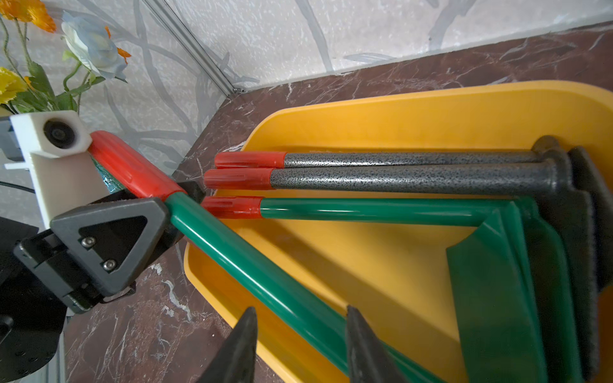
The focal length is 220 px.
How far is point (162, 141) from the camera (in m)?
0.62
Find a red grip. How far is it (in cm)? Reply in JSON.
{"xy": [131, 168], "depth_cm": 17.6}
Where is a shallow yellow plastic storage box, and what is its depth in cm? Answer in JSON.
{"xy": [375, 266], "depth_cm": 21.7}
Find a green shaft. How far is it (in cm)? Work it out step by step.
Position in the image: (390, 210)
Edges: (384, 199), (384, 222)
Apparent span = 222 - 199 = 23 px
Actual span ≈ 1.9 cm
Distance from the camera = focal length * actual span / apparent span = 220 * 1.9 / 23 = 18.2 cm
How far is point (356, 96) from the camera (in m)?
0.36
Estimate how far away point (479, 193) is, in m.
0.17
